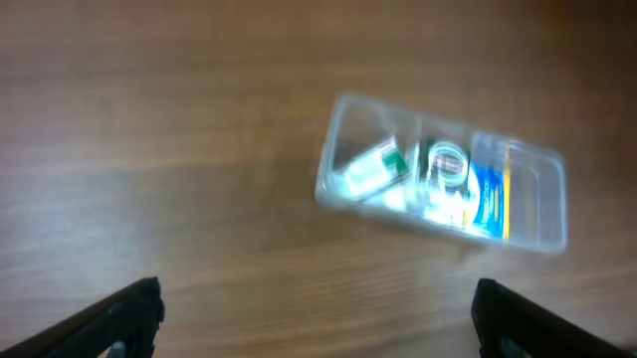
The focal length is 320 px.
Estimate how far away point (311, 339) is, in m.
0.39
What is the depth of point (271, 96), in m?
0.47
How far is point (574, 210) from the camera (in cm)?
52.9
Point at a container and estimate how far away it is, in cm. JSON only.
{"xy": [421, 172], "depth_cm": 44.0}
